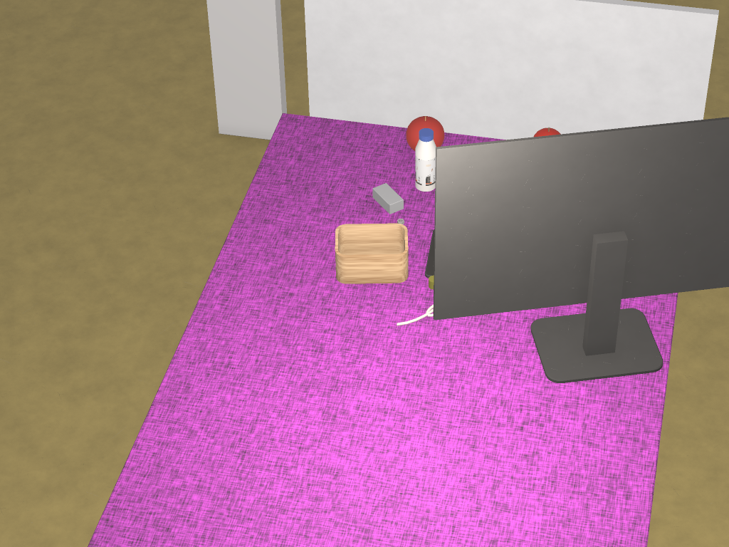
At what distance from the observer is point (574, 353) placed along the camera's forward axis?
3006 mm

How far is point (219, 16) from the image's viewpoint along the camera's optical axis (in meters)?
4.398

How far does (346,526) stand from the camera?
271.8 centimetres

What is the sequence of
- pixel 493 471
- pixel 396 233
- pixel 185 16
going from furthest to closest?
pixel 185 16 → pixel 396 233 → pixel 493 471

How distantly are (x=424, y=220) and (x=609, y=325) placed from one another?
0.526 meters

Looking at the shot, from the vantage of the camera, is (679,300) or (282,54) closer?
(679,300)

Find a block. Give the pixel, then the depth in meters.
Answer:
(388, 198), 3.337 meters

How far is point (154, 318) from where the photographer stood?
4.084m

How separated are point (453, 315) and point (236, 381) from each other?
0.416 meters

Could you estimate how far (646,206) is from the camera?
2.820 metres

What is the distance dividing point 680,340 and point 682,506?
1.747ft

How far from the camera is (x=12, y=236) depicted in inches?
170.71

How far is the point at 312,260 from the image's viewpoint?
3.233m

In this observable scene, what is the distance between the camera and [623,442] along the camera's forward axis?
9.351 ft

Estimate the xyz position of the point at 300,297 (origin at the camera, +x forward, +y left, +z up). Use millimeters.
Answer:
(3151, 124, -46)

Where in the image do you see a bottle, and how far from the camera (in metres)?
[425, 161], 3.341 metres

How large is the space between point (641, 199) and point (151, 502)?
3.227 feet

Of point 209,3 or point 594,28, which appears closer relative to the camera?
point 594,28

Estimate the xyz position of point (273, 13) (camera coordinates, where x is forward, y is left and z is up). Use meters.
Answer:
(4.353, 0.242, 0.693)
